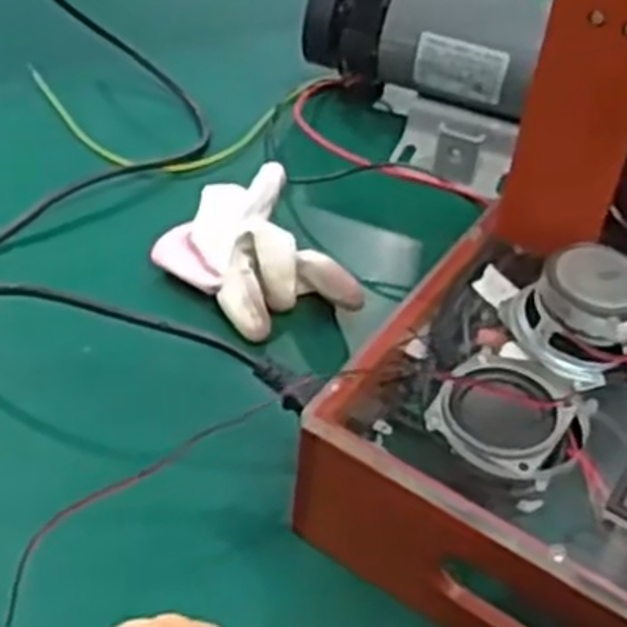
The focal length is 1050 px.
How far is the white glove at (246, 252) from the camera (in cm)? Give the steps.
Opposite edges: (264, 163), (360, 309)
True size ≈ 10.4 cm
Size in pixels = √((360 − 264)² + (309 − 163)²) = 175 px
Depth = focal length × true size ÷ size in pixels = 1050 × 10.4 ÷ 175 = 62.4 cm
